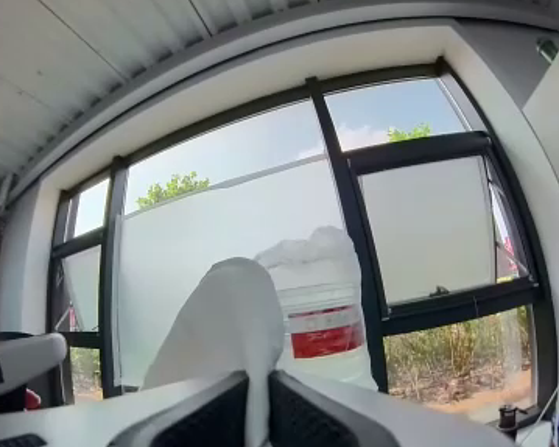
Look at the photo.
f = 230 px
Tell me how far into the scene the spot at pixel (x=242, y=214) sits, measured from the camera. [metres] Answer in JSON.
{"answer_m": 1.379}

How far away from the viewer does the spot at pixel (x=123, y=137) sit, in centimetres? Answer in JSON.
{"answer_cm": 162.3}

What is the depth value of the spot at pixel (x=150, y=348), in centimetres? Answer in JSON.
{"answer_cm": 124.0}

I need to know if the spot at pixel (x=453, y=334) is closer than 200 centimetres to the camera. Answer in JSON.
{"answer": true}

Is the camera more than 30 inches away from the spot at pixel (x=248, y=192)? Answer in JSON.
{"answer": true}

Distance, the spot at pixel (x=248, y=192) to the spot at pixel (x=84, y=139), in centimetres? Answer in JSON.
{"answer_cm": 158.6}

